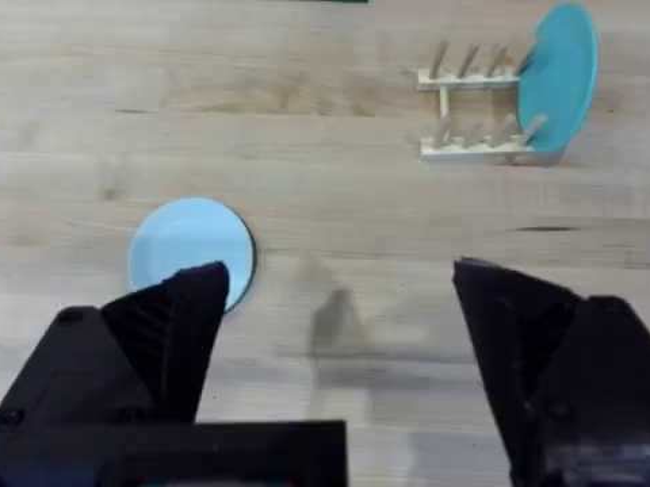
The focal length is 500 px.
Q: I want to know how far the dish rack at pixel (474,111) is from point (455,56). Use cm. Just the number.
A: 5.9
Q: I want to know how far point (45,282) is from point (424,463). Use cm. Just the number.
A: 37.4
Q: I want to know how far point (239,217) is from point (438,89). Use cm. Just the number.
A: 22.2
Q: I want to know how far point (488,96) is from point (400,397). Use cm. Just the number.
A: 28.7
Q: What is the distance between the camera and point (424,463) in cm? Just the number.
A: 41.4
